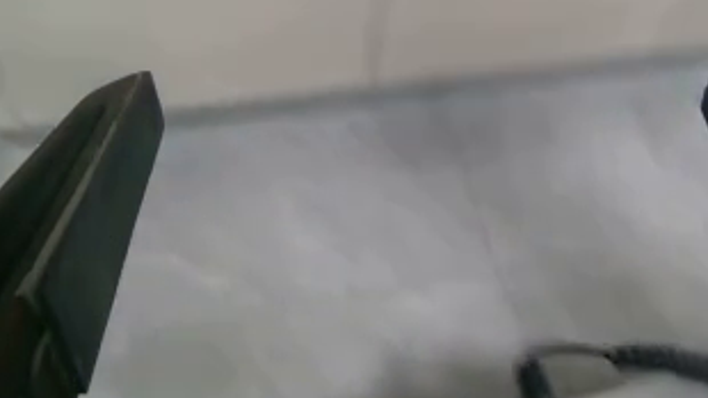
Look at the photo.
### The point at [448, 145] to the point at [588, 184], how far? [mm]
197

### The point at [670, 106] to the point at [387, 325], how far? [mm]
558

### The point at [380, 110] to the point at [606, 140], how far? [mm]
326

### Tell me the distance from the viewpoint to the point at [448, 145]. [mm]
1010

### Guess how far the point at [380, 110] is from the lens. [mm]
1028

